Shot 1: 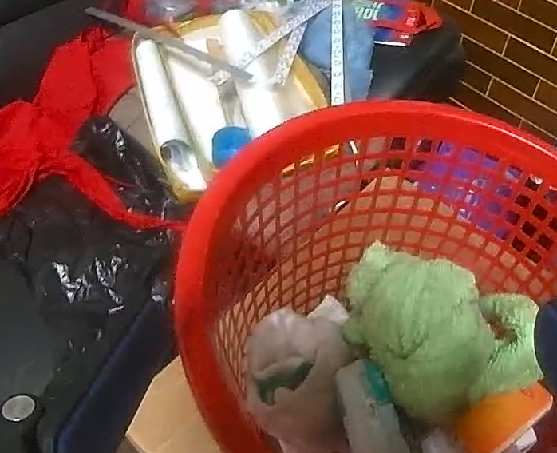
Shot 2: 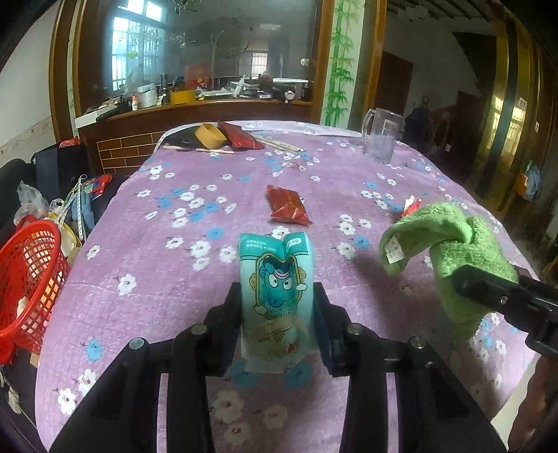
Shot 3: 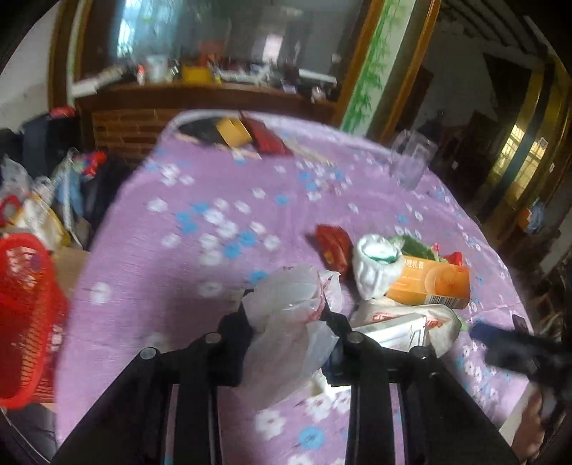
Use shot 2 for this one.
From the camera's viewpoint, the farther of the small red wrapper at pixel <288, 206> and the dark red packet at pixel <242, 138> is the dark red packet.
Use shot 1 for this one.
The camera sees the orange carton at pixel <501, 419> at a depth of one hundred ninety-nine millimetres.
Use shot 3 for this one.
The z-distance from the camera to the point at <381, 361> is sixty-two millimetres.
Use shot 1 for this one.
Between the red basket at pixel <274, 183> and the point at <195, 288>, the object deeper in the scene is the red basket at pixel <274, 183>.
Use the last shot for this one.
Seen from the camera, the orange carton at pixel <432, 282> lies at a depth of two hundred two millimetres.
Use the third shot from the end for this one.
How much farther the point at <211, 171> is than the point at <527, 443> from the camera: four hundred nine millimetres.
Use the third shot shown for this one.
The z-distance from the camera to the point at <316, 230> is two hundred seventy-one millimetres.
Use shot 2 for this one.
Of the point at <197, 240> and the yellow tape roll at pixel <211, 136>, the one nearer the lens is the point at <197, 240>.
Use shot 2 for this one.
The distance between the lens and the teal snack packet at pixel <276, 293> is one hundred ten millimetres.
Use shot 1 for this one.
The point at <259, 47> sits seven hundred three millimetres from the camera.
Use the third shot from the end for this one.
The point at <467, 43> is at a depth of nine hundred forty millimetres.
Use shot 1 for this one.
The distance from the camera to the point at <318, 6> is eight hundred forty-seven millimetres.
